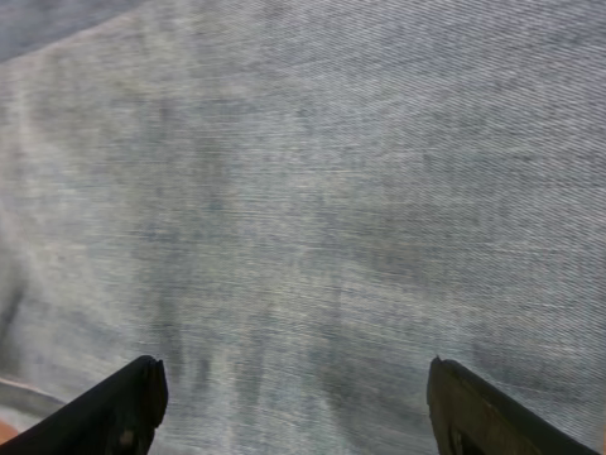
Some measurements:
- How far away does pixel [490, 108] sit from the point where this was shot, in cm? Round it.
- Somewhere near 12 centimeters.
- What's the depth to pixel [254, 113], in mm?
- About 152 millimeters.
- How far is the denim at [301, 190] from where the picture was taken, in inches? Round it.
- It's roughly 6 inches from the lens.
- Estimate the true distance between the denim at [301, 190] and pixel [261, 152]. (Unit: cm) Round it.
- roughly 2 centimeters
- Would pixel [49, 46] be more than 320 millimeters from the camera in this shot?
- nope
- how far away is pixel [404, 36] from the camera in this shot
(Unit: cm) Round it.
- 13 centimeters, roughly.
